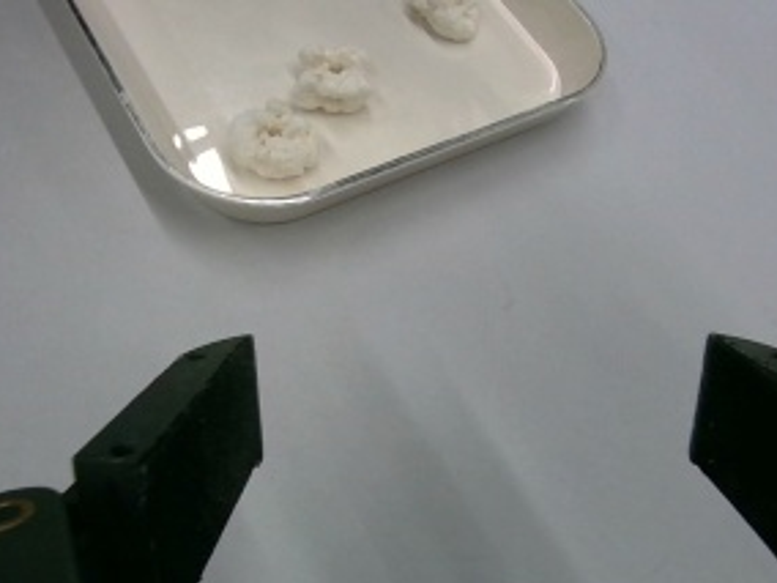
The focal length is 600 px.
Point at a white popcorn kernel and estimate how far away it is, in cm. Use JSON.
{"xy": [272, 143], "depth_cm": 15.9}
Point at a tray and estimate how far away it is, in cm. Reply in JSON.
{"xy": [195, 56], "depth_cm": 18.0}
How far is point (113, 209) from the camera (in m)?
0.155
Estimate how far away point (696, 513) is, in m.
0.154
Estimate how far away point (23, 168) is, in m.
0.154
